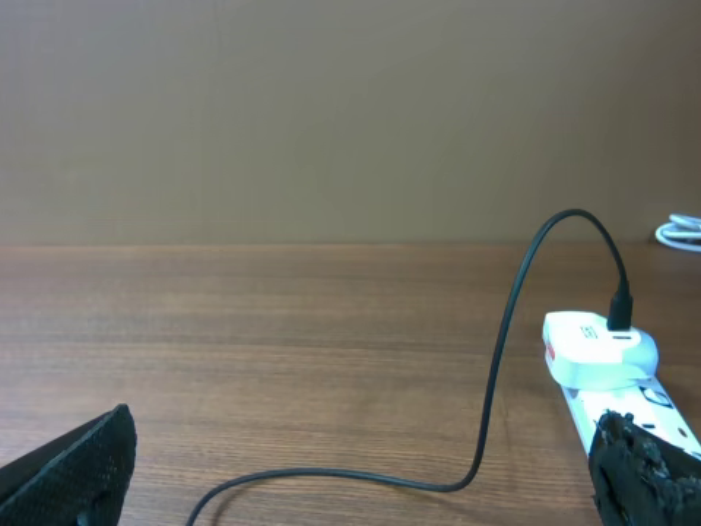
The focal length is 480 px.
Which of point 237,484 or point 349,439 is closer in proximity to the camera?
point 237,484

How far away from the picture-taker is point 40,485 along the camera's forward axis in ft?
0.227

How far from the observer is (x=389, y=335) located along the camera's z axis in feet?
1.446

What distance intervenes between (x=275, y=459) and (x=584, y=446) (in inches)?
8.16

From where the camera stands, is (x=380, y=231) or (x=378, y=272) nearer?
(x=378, y=272)

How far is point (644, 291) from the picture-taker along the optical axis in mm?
482

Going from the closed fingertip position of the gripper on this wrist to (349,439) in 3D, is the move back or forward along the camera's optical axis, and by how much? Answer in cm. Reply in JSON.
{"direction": "forward", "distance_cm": 23.7}

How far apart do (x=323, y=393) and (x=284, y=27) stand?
40.5cm

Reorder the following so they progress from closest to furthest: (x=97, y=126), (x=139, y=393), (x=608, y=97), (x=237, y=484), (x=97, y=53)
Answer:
(x=237, y=484)
(x=139, y=393)
(x=608, y=97)
(x=97, y=53)
(x=97, y=126)

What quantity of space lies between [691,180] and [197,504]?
622mm

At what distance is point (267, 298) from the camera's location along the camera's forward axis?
514 mm

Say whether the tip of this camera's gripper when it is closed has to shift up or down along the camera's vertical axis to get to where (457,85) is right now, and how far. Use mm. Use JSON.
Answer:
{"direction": "up", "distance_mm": 239}

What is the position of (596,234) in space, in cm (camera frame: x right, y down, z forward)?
(32.0, -3.7, 60.5)

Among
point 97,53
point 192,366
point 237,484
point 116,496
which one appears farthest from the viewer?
point 97,53

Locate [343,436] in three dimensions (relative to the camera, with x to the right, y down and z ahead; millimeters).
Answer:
(-4, 122, 334)

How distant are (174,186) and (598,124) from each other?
1.751 ft

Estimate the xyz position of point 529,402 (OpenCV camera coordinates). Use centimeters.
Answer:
(13.5, 10.5, 35.1)

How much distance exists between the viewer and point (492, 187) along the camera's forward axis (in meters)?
0.589

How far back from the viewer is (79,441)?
78 millimetres

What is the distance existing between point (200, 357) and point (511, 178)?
0.413 metres

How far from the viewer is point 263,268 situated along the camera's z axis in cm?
58.6

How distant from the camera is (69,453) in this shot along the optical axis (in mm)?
75

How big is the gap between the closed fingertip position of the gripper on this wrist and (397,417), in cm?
26.7

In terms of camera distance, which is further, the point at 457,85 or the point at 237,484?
the point at 457,85

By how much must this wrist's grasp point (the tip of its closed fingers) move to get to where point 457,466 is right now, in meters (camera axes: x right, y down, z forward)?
(0.067, 0.098, 0.210)

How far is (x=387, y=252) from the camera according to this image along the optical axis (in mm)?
606

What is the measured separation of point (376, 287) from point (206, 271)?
0.705 ft
